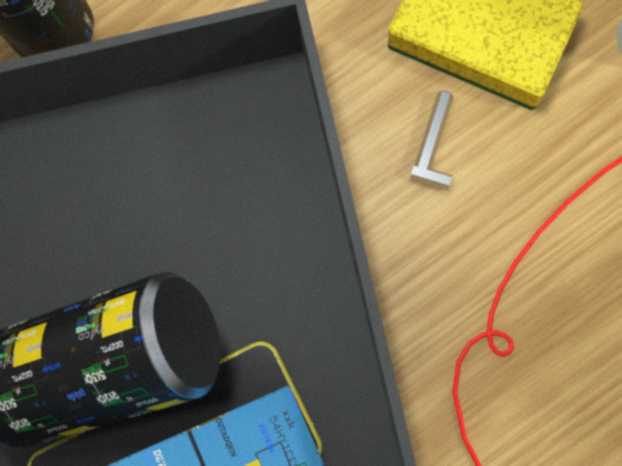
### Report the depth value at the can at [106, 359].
Around 484 millimeters.

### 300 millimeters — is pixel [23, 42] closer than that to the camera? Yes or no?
no

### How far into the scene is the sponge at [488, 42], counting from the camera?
I'd say 575 millimeters.

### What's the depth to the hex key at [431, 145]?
587 millimeters or so.

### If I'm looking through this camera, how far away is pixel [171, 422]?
It's 563 millimeters away.

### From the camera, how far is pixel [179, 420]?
Estimated at 563 millimeters.

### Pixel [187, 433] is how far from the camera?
Its depth is about 519 millimeters.

